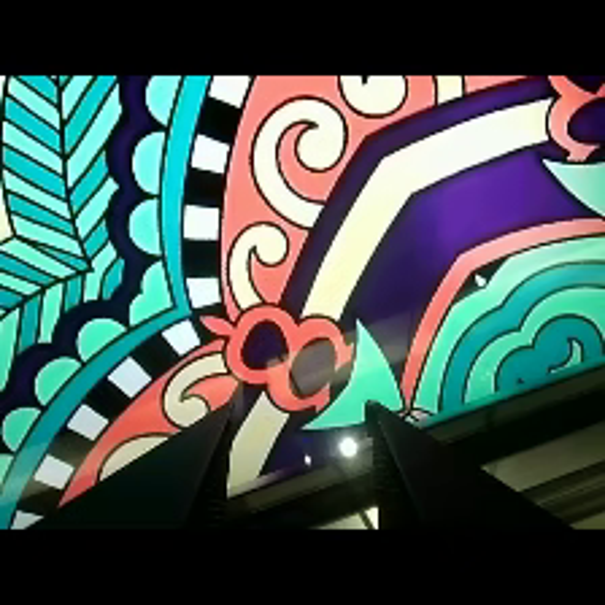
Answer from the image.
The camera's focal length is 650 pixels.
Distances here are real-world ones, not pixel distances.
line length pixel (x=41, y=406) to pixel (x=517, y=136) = 269 mm
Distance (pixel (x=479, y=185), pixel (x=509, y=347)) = 87 mm
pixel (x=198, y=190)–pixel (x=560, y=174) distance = 173 mm
